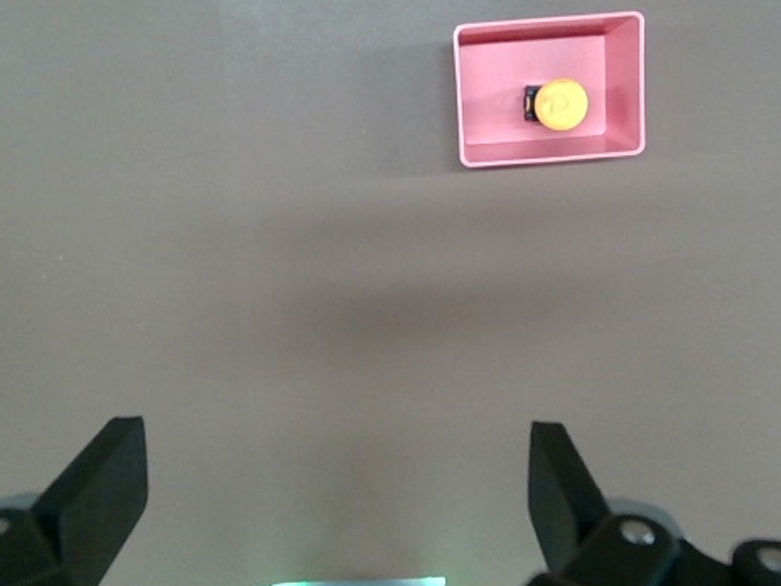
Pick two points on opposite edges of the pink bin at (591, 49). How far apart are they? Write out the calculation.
True span ≈ 15.1 cm
Opposite edges: (457, 96), (643, 83)
Span in the image = √((643 - 457)² + (96 - 83)²) = 186 px
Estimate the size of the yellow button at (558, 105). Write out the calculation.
True span ≈ 3.9 cm
Opposite edges: (535, 105), (587, 105)
Span in the image = 587 - 535 = 52 px
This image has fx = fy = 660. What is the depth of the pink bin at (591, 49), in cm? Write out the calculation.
Depth = focal length × true span / span in the image = 660 × 15.1 / 186 = 53.6 cm
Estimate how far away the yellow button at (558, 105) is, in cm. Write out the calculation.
Depth = focal length × true span / span in the image = 660 × 3.9 / 52 = 49.5 cm
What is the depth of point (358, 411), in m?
0.624
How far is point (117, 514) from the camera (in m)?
0.134
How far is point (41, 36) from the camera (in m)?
0.565
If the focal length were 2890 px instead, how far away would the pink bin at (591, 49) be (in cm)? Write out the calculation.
Depth = focal length × true span / span in the image = 2890 × 15.1 / 186 = 234.6 cm
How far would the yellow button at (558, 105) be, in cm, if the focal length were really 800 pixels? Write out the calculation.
Depth = focal length × true span / span in the image = 800 × 3.9 / 52 = 60.0 cm
